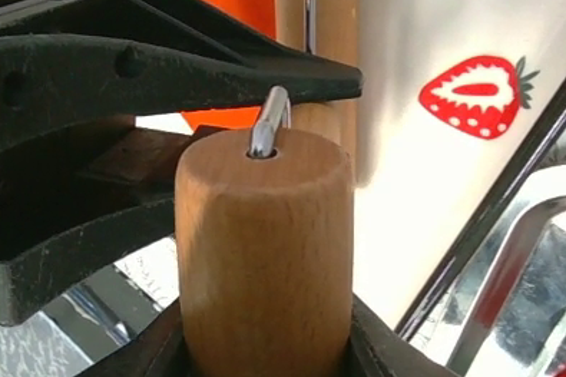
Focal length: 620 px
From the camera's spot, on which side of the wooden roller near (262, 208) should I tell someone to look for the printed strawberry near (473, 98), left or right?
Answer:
right
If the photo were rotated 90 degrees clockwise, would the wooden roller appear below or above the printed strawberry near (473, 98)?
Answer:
above
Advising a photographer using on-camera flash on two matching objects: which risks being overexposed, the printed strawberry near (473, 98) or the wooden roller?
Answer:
the wooden roller
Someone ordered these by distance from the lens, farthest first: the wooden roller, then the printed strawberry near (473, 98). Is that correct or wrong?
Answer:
wrong
